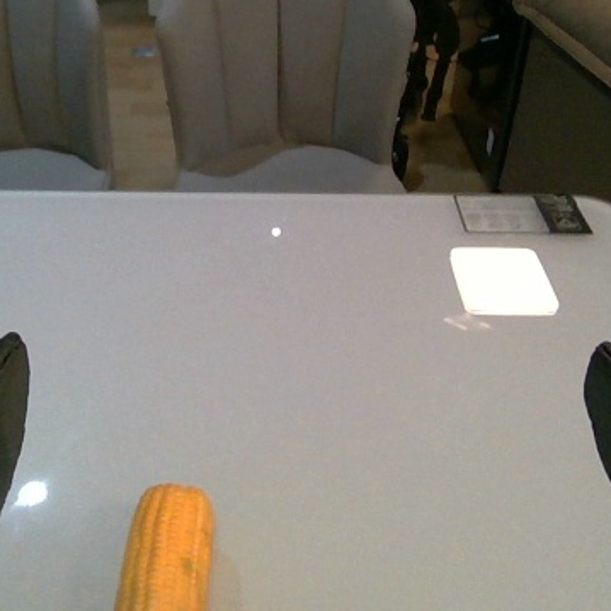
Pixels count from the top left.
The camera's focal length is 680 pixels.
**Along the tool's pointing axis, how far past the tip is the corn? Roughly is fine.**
15 cm

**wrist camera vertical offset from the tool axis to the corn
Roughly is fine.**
27 cm down

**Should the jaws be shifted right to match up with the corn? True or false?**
false

